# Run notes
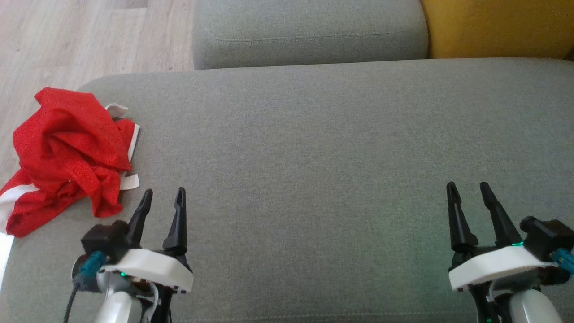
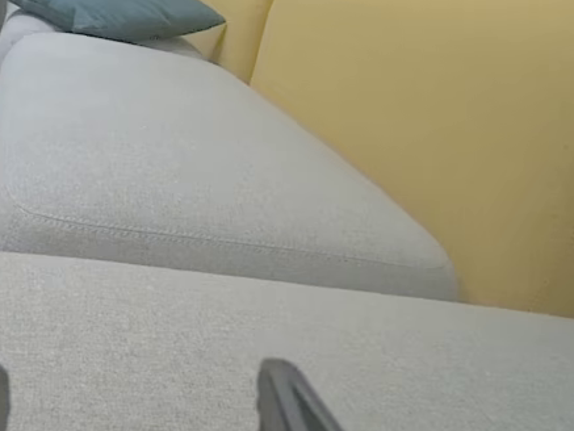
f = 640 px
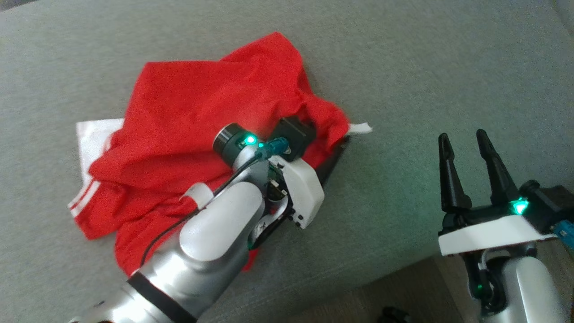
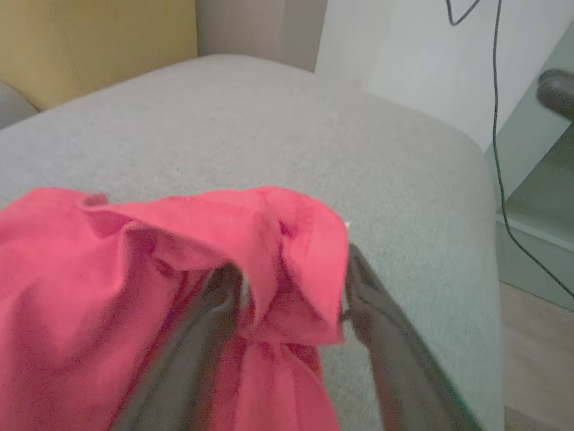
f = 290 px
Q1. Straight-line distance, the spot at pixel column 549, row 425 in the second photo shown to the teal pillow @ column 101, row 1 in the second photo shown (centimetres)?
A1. 153.0 cm

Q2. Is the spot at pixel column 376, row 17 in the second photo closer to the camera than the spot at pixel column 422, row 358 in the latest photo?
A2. No

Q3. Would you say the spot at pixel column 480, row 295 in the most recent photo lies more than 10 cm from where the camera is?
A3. Yes

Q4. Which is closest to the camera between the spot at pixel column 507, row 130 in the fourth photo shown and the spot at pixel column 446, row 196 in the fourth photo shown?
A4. The spot at pixel column 446, row 196 in the fourth photo shown

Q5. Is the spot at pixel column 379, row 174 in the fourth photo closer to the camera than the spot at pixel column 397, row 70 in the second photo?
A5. Yes

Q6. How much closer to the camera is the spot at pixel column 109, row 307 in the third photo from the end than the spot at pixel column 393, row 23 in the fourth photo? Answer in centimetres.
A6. 25.2 cm

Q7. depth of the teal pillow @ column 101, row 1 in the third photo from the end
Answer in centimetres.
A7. 164.3 cm

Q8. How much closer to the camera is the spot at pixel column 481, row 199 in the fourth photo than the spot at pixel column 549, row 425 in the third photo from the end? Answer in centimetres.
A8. 9.8 cm

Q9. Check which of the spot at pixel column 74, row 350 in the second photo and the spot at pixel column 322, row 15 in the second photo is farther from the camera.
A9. The spot at pixel column 322, row 15 in the second photo

